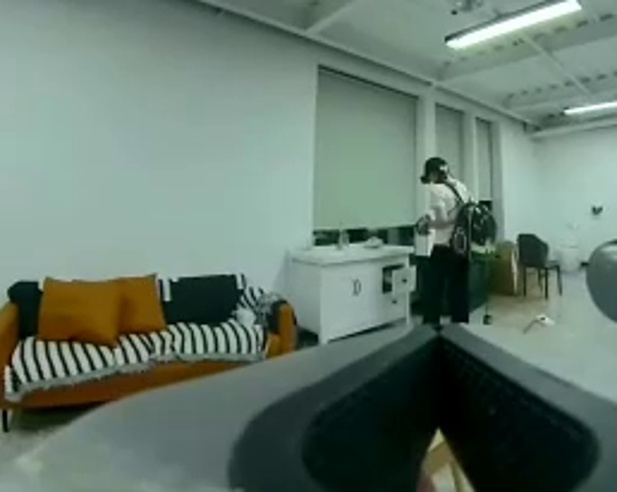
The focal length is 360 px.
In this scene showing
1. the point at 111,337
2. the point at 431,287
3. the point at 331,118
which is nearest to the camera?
the point at 111,337

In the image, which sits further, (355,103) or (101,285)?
(355,103)

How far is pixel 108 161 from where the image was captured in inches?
93.68

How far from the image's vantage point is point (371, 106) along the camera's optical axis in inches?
143.26

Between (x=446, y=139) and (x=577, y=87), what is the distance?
6.423ft

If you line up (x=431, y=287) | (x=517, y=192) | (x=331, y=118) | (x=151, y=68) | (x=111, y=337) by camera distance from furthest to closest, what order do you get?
(x=517, y=192) → (x=331, y=118) → (x=431, y=287) → (x=151, y=68) → (x=111, y=337)

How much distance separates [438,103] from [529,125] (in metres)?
1.878

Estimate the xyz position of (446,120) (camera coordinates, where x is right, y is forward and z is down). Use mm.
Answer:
(1769, 4315, -1625)

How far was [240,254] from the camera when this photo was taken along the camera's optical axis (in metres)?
2.914

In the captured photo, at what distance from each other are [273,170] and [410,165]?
1.792 meters

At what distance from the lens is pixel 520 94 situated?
13.571 ft

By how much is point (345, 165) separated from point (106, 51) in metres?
2.258

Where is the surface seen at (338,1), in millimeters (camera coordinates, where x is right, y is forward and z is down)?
(127, 2352, -1829)

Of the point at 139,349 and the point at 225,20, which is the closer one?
the point at 139,349

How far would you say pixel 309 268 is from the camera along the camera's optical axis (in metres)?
2.842

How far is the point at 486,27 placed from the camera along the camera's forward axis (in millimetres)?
2072

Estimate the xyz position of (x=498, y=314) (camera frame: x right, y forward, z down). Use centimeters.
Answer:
(187.5, 343.7, 78.4)

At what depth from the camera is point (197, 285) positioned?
2711 mm

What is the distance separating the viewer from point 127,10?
7.389ft

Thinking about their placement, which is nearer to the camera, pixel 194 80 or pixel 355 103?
pixel 194 80

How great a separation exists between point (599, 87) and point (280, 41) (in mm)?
3953

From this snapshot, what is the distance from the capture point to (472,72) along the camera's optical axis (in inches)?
130.27

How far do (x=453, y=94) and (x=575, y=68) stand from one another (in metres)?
1.645
